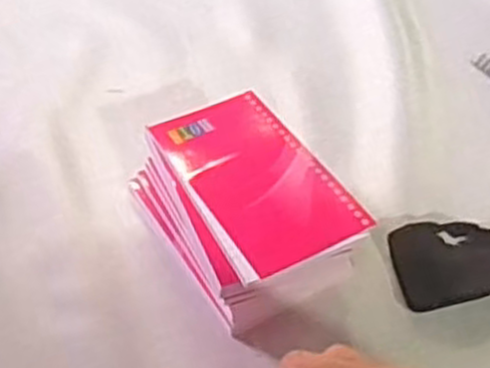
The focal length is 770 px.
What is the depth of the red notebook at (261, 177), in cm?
46.1
